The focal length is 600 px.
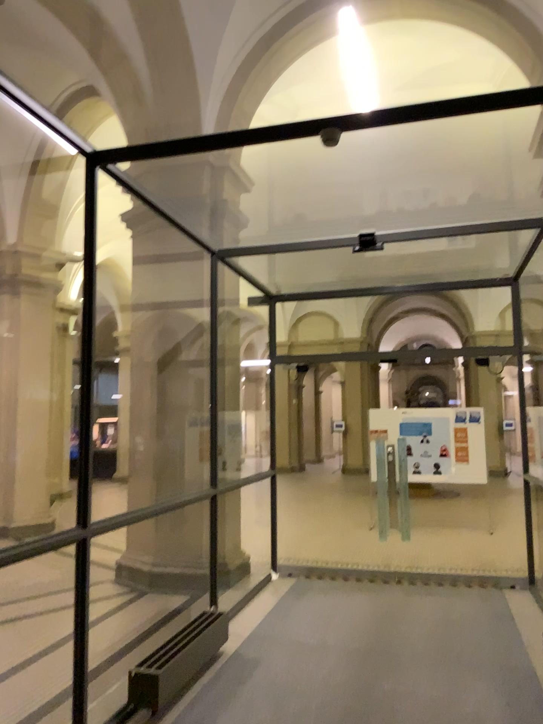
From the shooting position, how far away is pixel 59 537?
2.96 metres

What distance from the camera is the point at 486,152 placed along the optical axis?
3480mm

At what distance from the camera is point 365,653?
4406mm

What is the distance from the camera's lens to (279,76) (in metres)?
2.79

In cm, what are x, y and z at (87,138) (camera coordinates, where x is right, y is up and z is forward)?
(-98, 116, 323)

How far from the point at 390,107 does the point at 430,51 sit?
0.44 meters

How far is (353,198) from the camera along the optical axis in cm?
394

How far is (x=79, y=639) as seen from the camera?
10.1ft

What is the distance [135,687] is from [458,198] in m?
3.56

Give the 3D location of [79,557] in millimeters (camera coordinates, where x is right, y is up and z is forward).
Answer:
(-991, -1052, 3117)

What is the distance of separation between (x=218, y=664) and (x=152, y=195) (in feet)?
10.8

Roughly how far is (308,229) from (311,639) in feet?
10.3

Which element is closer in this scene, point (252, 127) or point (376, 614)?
point (252, 127)

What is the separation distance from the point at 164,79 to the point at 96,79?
0.30 m

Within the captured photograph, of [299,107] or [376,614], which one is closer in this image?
[299,107]

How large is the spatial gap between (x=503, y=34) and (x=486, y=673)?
3.87 m

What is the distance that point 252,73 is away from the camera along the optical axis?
2.78 m

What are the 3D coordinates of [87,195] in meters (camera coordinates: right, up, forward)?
(-1.02, 0.89, 3.38)

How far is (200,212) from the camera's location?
4.44 meters

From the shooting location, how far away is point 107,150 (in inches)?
130
